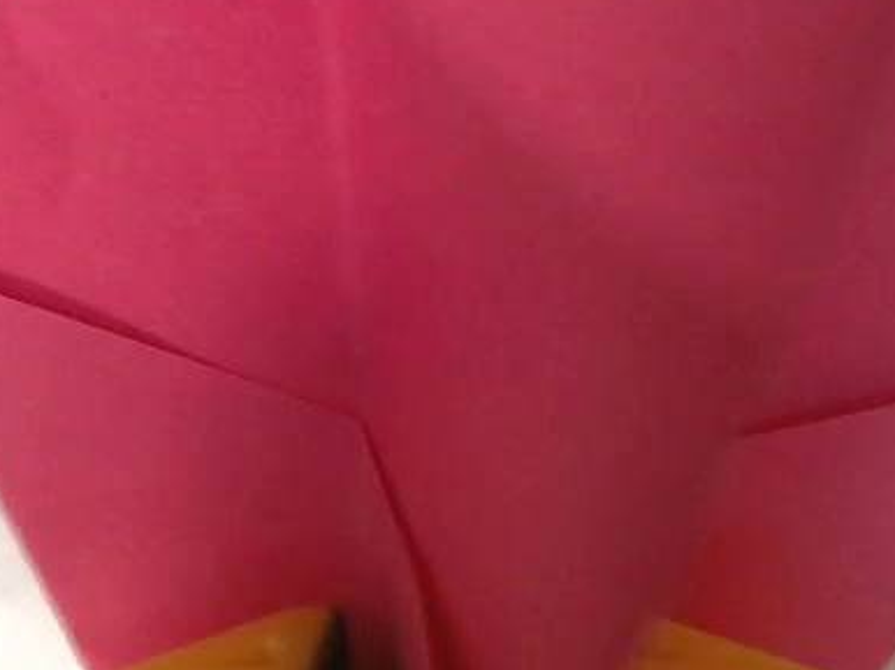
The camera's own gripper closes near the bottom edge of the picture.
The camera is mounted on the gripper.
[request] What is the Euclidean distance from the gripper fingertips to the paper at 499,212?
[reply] 46 millimetres
